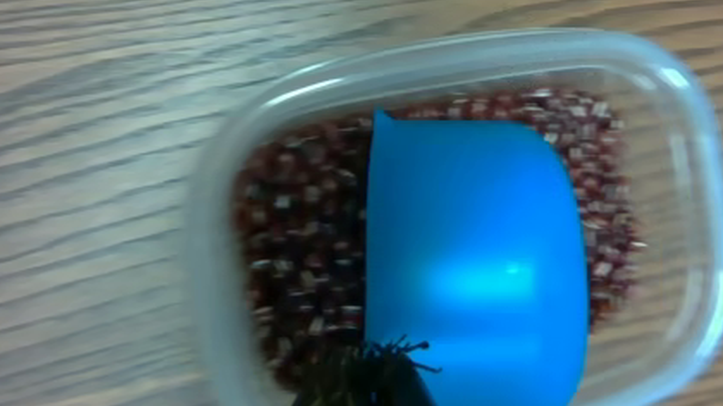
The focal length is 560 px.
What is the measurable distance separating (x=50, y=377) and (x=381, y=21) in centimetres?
18.0

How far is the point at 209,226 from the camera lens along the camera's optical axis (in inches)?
8.31

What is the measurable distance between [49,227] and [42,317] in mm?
32

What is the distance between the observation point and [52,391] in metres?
0.208

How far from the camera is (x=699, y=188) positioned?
17.0cm

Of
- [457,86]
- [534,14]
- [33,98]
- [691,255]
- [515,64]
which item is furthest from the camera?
[691,255]

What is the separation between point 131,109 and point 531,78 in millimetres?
140

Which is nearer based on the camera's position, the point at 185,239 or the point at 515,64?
the point at 515,64

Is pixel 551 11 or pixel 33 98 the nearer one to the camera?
pixel 33 98

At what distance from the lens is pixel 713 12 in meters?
0.238

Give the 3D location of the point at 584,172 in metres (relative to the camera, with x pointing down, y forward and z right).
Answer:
(-0.010, 0.188, 0.076)

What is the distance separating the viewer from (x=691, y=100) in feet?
0.528

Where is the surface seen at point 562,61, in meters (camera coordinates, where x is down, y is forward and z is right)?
(-0.040, 0.152, 0.056)

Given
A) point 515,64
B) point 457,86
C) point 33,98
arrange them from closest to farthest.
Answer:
point 515,64
point 457,86
point 33,98

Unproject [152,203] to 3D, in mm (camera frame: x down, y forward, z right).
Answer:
(0, 207, -76)

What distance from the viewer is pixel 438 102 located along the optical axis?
0.179 m

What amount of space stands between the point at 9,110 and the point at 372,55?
13.0cm

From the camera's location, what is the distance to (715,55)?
0.787ft

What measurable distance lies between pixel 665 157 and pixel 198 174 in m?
0.162

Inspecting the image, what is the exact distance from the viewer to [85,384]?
0.209 m

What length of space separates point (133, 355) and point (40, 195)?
0.219 ft

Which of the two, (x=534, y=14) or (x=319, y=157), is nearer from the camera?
(x=319, y=157)

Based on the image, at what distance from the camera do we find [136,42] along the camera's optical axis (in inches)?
7.91
